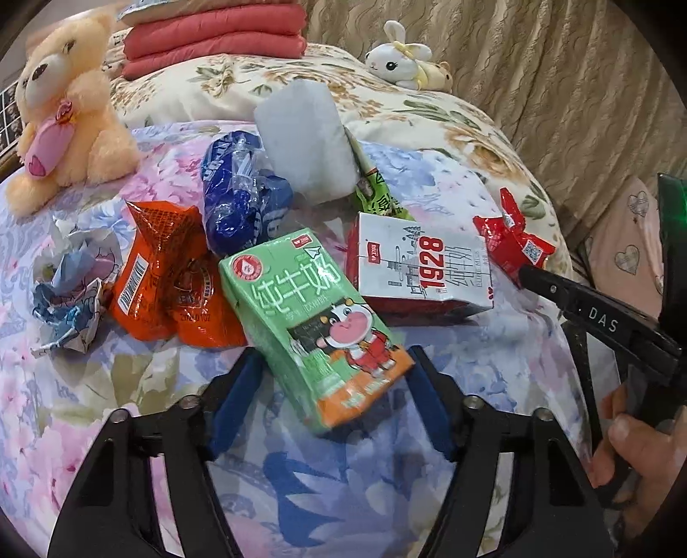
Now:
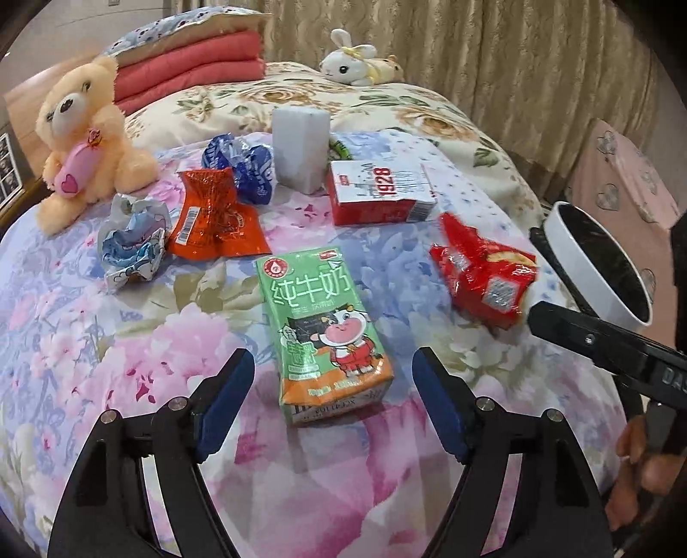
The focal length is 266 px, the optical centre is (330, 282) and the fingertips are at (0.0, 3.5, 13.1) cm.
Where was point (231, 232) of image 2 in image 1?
[190, 306]
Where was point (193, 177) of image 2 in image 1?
[141, 214]
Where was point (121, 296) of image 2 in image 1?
[55, 362]
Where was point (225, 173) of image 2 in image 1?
[187, 216]
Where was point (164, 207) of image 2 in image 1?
[112, 239]
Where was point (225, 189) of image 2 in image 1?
[187, 238]
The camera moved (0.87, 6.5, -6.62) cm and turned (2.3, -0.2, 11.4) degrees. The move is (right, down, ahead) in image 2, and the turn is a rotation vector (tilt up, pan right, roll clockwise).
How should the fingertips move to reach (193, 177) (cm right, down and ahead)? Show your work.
Match in image 1: (141, 214)
Lens distortion: too large to triangulate
Depth ~ 16.1 cm
Right of the camera ~ -9.8 cm
Down from the camera ~ -7.5 cm
From the fingertips = (right, down, depth) - fingertips = (-9.8, -7.5, 16.1) - (0.0, 3.5, 13.1) = (-9.8, -11.0, 3.0) cm
Would closing now pinch that exact spot? no
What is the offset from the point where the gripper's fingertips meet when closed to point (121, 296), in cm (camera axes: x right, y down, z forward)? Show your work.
Match in image 1: (55, 362)
Lens distortion: too large to triangulate
Depth ~ 14.7 cm
Right of the camera ~ -15.0 cm
Down from the camera ~ 1.0 cm
From the fingertips = (right, down, depth) - fingertips = (-15.0, 1.0, 14.7) - (0.0, 3.5, 13.1) = (-15.0, -2.5, 1.6) cm
Would closing now pinch that exact spot? no
